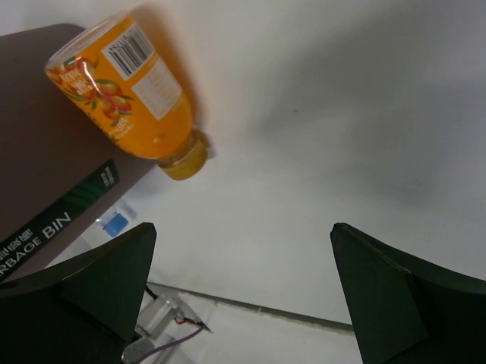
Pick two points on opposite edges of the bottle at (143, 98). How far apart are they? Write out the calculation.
True span ≈ 5.8 cm
Edges: (101, 129), (173, 77)
Span in the image = √((173 − 101)² + (129 − 77)²) = 89 px
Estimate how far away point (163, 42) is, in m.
0.211
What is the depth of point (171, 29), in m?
0.199
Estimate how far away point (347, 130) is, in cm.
17.7
